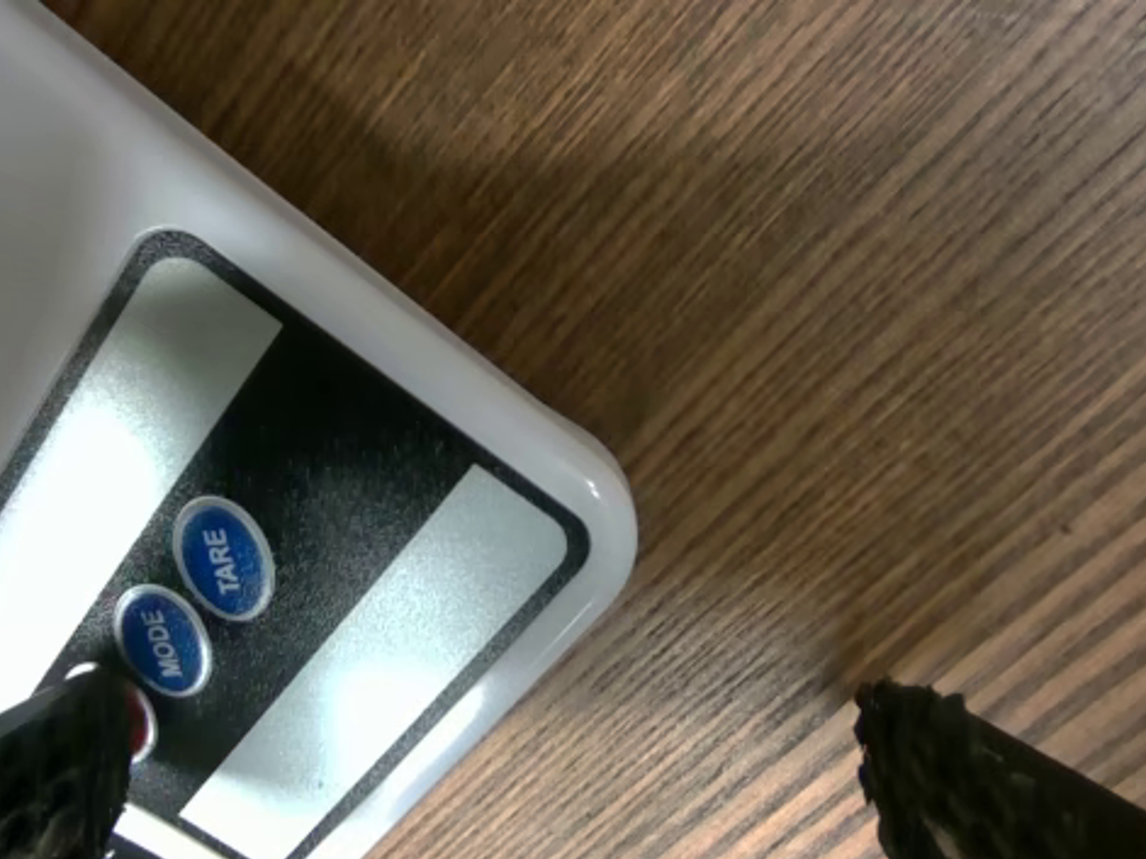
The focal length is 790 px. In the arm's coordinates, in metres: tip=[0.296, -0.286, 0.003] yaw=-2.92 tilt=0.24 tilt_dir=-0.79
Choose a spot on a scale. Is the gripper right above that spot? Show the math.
Scale: pixel (137, 451)
Going straight down, the gripper lands at: (506, 720)
Offset right in the image ≈ -0.038 m
Offset up in the image ≈ 0.034 m
Image right, in the arm's axes = (cos(yaw), sin(yaw)) = (cos(-2.92), sin(-2.92)) = (-0.976, -0.220)
Image up, in the arm's axes = (-sin(yaw), cos(yaw)) = (0.220, -0.976)
Move = offset right × image right + offset up × image up = -0.038 × (-0.976, -0.220) + 0.034 × (0.220, -0.976) = (0.045, -0.025) m
Goal = tip + move = (0.296, -0.286) + (0.045, -0.025) = (0.341, -0.311) m
Length of the move = √(0.045² + (-0.025)²) = 0.051 m
Lined up (within 0.02 m)? 0.051 ≥ 0.02, so no
